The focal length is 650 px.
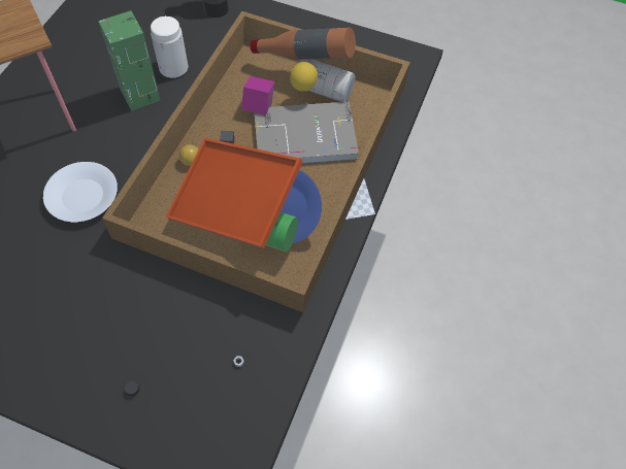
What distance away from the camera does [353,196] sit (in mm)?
1277

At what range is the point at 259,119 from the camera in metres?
1.378

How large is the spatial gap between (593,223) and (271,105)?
1.283 metres

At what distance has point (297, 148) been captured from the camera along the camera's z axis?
1.341m

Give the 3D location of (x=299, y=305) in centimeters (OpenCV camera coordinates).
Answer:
(-2.4, 12.7, 116.2)

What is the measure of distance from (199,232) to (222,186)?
0.398ft

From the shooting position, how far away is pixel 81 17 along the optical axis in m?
1.555

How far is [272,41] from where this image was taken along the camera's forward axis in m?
1.397

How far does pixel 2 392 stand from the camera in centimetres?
109.2

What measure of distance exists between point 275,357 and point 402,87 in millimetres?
668

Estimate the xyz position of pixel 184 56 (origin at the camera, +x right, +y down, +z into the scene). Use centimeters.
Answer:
(-28.4, -39.3, 143.0)

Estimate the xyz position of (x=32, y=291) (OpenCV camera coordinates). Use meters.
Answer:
(-0.516, 0.104, 1.188)

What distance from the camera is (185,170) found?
1332 mm

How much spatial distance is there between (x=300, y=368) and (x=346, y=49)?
645 mm

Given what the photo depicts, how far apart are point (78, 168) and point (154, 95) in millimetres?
232

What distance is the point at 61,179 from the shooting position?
4.264 feet

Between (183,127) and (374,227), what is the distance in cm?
93.2

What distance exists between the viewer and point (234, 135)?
138.1cm
